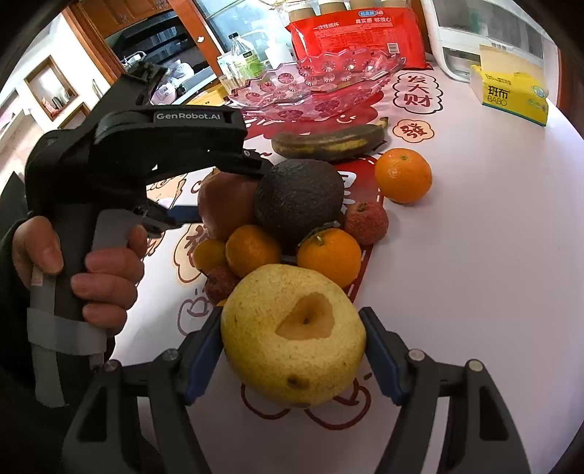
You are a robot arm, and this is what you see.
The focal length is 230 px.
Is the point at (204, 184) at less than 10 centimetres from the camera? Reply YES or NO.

NO

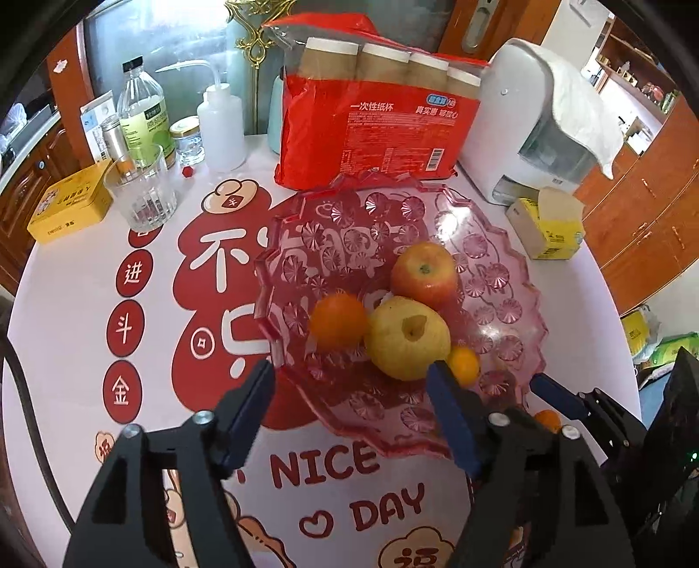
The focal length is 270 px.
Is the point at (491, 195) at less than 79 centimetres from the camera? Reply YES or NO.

YES

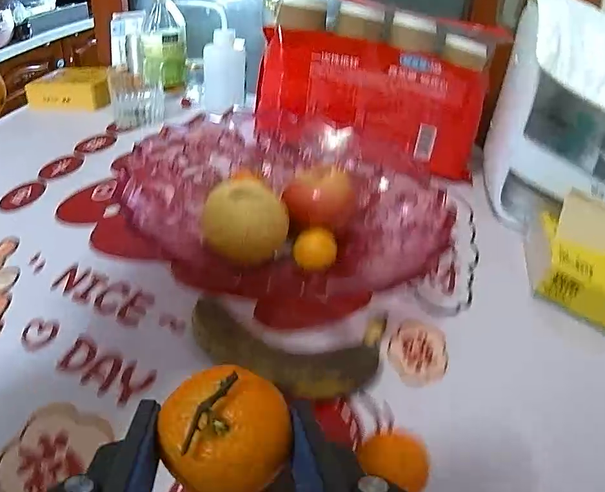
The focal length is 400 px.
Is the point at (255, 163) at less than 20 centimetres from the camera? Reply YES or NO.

NO

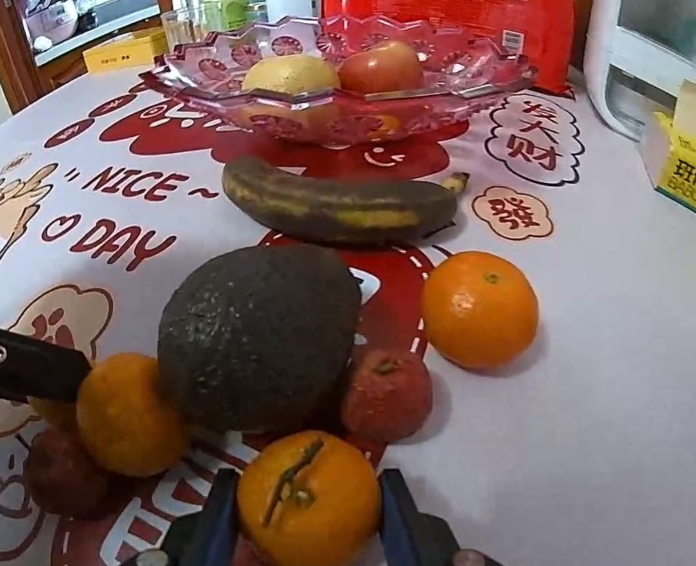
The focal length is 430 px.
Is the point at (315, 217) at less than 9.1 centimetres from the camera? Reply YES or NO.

NO

